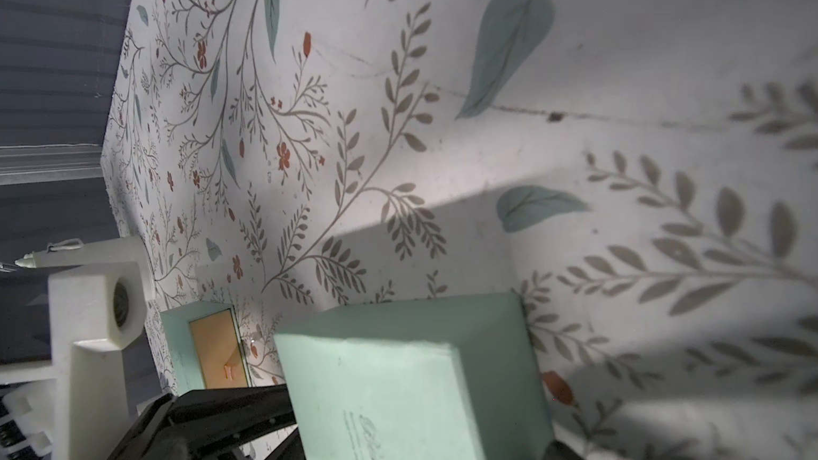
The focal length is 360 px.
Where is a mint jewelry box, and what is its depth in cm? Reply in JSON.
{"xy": [415, 382], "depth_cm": 8.9}
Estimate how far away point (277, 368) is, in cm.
24.7
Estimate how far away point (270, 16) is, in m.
0.166
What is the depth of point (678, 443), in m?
0.083
